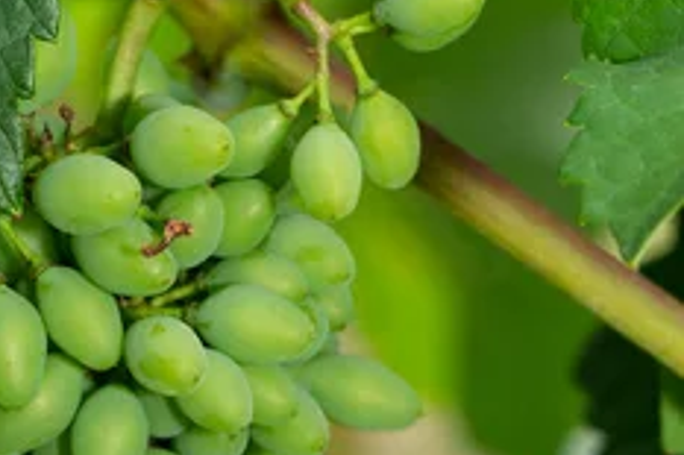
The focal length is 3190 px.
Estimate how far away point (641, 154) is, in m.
0.346
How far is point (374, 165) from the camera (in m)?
0.351
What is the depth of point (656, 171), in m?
0.345
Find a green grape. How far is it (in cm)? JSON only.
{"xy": [359, 391], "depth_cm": 36.4}
